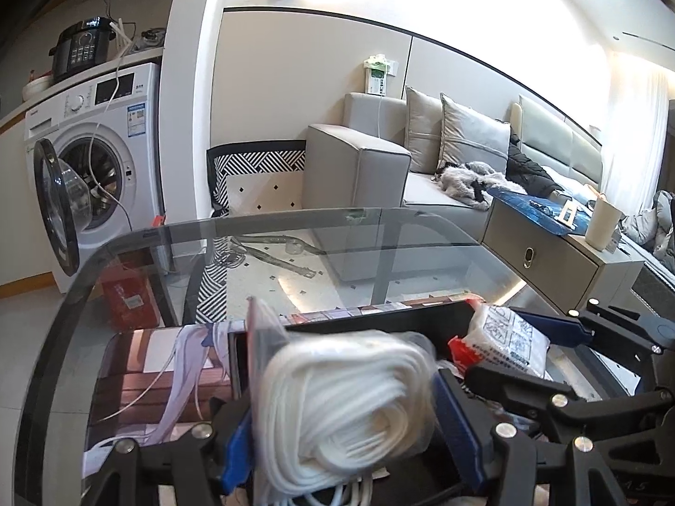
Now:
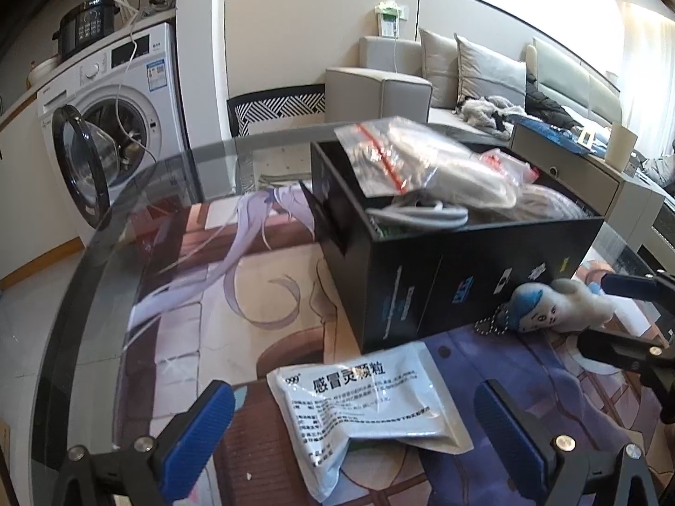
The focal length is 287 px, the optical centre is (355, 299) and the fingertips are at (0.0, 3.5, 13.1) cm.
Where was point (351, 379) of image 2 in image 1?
out of view
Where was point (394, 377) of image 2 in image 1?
out of view
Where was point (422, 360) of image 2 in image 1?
out of view
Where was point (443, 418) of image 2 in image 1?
out of view
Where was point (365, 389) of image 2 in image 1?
out of view
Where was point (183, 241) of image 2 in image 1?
[124, 383]
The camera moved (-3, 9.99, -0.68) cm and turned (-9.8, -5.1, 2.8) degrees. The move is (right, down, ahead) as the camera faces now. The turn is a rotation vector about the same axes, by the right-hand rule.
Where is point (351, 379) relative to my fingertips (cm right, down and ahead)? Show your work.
Same point in image 1: out of view, so can't triangulate
Depth: about 13.2 cm
Right of the camera = (x - centre x) * depth / focal length = (351 - 355) * 13.2 / 287 = -0.2 cm
Down from the camera = (y - centre y) * depth / focal length = (379 - 299) * 13.2 / 287 = 3.7 cm
Offset = (right, down, depth) - fingertips = (-0.2, 3.7, 13.2) - (0.0, 3.5, 13.1) = (-0.2, 0.2, 0.1) cm
Is that point where the fingertips would close? yes
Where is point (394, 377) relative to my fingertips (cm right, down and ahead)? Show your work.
Same point in image 1: out of view, so can't triangulate
Depth: about 13.3 cm
Right of the camera: about 1.9 cm
Down from the camera: about 3.8 cm
Offset = (right, down, depth) - fingertips = (1.9, 3.8, 13.3) - (0.0, 3.5, 13.1) = (1.9, 0.3, 0.2) cm
Is that point where the fingertips would close? yes
